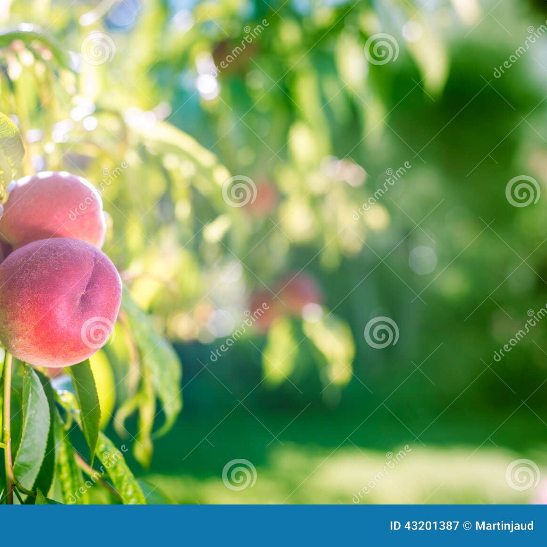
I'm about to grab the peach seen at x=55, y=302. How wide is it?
72 mm
